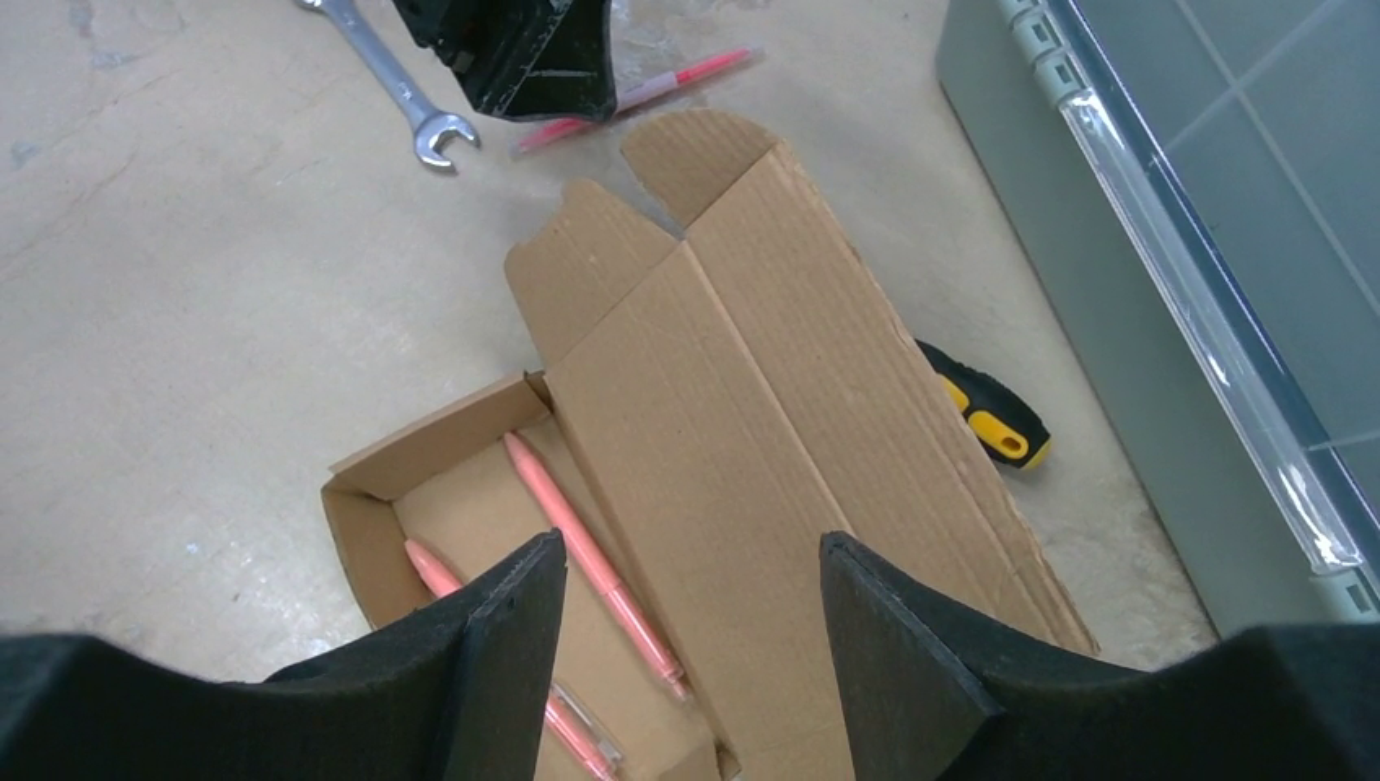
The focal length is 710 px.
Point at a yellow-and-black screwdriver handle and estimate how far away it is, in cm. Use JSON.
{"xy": [1003, 422], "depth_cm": 31.7}
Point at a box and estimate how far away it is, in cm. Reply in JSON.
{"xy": [739, 422], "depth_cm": 24.5}
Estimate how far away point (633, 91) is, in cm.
38.9
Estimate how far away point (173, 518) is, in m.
0.337
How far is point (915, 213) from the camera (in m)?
0.375
